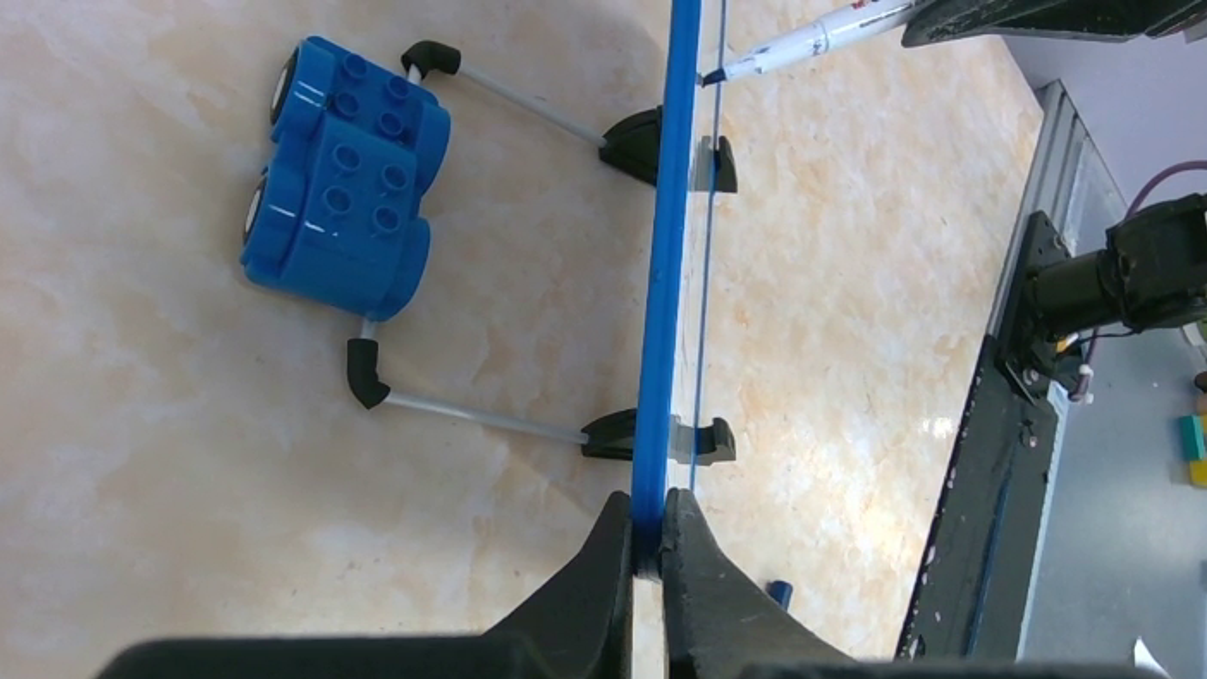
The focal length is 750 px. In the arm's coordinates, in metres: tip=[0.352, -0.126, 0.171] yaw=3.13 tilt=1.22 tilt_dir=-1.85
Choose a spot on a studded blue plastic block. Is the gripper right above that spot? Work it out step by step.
Studded blue plastic block: at (337, 236)
Where the gripper would land: (401, 554)
Offset right in the image ≈ -0.043 m
Offset up in the image ≈ 0.100 m
Image right, in the arm's axes = (cos(yaw), sin(yaw)) = (cos(3.13), sin(3.13)) = (-1.000, 0.012)
Image up, in the arm's axes = (-sin(yaw), cos(yaw)) = (-0.012, -1.000)
Move = offset right × image right + offset up × image up = -0.043 × (-1.000, 0.012) + 0.100 × (-0.012, -1.000) = (0.042, -0.101) m
Target = tip + move = (0.352, -0.126) + (0.042, -0.101) = (0.394, -0.227) m
Distance to move = √(0.042² + (-0.101)²) = 0.109 m
Lined up (within 0.02 m)? 0.109 ≥ 0.02, so no
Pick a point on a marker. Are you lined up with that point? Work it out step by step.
Marker: at (803, 38)
Where the gripper would land: (401, 554)
Offset right in the image ≈ 0.046 m
Offset up in the image ≈ 0.134 m
Image right, in the arm's axes = (cos(yaw), sin(yaw)) = (cos(3.13), sin(3.13)) = (-1.000, 0.012)
Image up, in the arm's axes = (-sin(yaw), cos(yaw)) = (-0.012, -1.000)
Move = offset right × image right + offset up × image up = 0.046 × (-1.000, 0.012) + 0.134 × (-0.012, -1.000) = (-0.048, -0.133) m
Target = tip + move = (0.352, -0.126) + (-0.048, -0.133) = (0.304, -0.259) m
Distance to move = √((-0.048)² + (-0.133)²) = 0.141 m
Lined up (within 0.02 m)? 0.141 ≥ 0.02, so no
